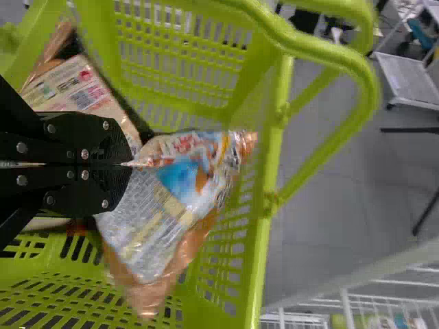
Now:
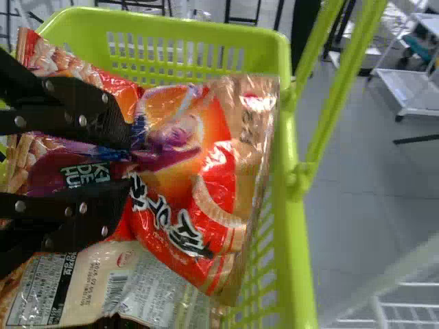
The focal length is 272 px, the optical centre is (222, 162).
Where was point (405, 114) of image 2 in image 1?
[395, 103]
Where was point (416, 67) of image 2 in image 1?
[414, 54]
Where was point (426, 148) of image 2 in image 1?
[410, 139]
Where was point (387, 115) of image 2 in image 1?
[379, 103]
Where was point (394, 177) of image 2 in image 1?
[376, 164]
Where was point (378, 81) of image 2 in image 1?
[376, 65]
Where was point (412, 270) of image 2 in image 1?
[379, 276]
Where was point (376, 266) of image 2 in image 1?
[346, 246]
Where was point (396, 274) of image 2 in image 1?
[365, 276]
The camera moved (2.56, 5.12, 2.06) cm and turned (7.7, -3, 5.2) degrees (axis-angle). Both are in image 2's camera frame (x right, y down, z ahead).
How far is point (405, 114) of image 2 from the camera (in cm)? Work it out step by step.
Match in image 1: (395, 103)
Lens distortion: small
Without the rotation = (395, 103) rotated by (-7.7, 3, -5.2) degrees = (407, 123)
Disparity in y = 123 - 114 = 9 px, too small to triangulate
Depth: about 172.5 cm
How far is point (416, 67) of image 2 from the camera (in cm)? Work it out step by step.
Match in image 1: (414, 54)
Lens distortion: small
Without the rotation = (414, 54) rotated by (-7.7, 3, -5.2) degrees = (417, 74)
Disparity in y = 74 - 67 = 7 px, too small to triangulate
Depth: about 225.2 cm
